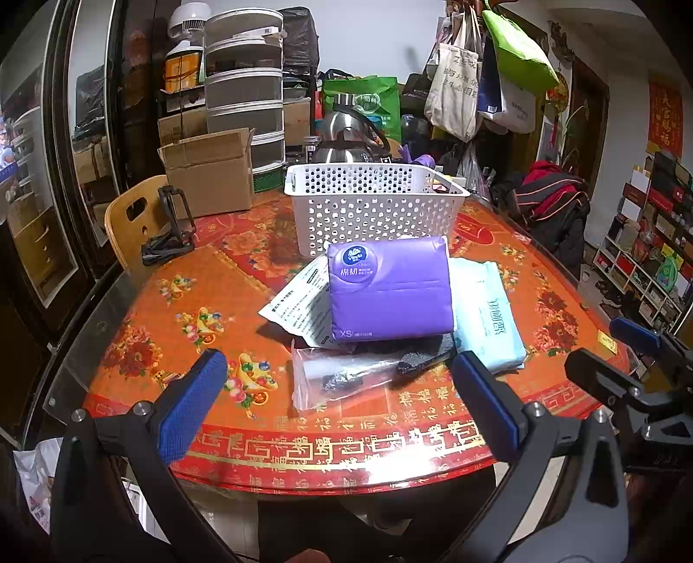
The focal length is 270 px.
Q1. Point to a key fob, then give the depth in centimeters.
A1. I can't see the key fob here.

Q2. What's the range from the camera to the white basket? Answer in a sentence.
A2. The estimated depth of the white basket from the camera is 37.9 centimeters.

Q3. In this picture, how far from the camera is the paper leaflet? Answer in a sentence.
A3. The z-distance from the camera to the paper leaflet is 31.5 centimeters.

